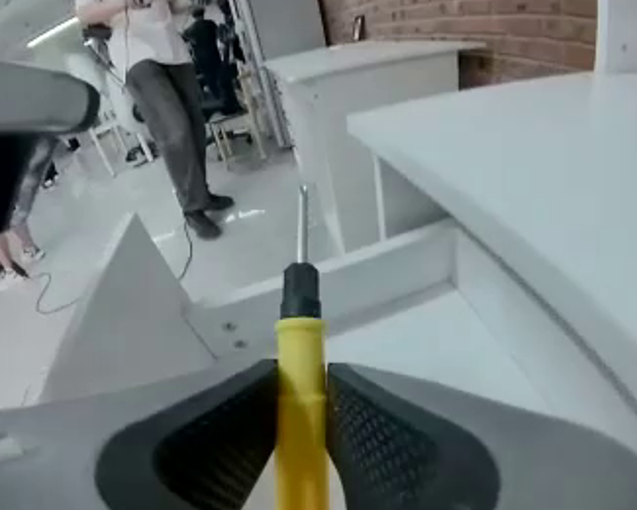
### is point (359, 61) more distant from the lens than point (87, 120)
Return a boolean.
True

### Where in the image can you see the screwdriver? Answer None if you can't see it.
(298, 430)

